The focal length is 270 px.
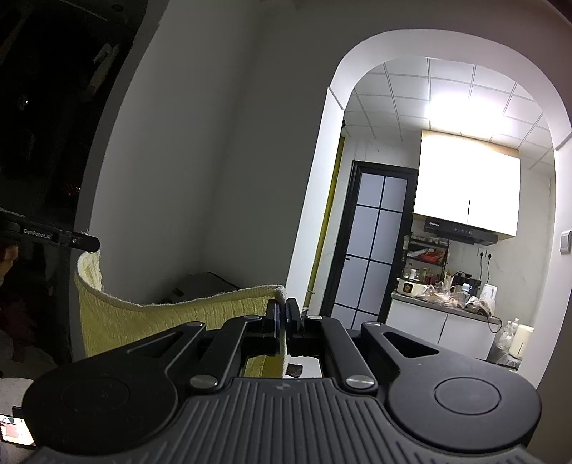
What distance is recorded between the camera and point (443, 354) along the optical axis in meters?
0.061

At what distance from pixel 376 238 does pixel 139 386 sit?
271.8 centimetres

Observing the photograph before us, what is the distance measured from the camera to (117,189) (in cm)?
81.5

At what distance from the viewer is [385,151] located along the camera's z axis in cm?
255.0

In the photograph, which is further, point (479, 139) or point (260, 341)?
point (479, 139)

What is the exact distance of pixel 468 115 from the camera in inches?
58.46

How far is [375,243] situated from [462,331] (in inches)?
49.46

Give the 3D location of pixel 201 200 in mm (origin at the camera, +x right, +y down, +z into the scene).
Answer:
(-385, -192, 1186)

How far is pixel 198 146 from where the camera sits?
110.1cm

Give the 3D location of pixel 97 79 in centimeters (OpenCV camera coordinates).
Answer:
(-107.8, -94.6, 103.0)

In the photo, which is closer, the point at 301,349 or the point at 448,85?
the point at 301,349

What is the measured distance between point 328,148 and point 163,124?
2.388 ft

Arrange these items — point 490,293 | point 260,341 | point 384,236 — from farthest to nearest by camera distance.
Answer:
1. point 384,236
2. point 490,293
3. point 260,341

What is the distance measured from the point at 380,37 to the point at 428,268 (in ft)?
6.435

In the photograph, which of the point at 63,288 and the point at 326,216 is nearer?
the point at 63,288

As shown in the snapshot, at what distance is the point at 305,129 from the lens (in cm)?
105.8

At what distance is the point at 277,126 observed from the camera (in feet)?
3.675

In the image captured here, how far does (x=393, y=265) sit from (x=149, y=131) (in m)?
2.357

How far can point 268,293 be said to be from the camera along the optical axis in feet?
0.492

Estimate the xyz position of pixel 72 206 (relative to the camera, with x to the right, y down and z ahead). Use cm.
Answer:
(-132.7, -22.1, 126.9)

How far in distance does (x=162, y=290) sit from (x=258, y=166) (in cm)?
70.3

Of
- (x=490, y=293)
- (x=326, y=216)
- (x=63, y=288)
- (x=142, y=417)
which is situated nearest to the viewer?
(x=142, y=417)

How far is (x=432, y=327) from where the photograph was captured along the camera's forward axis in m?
1.773
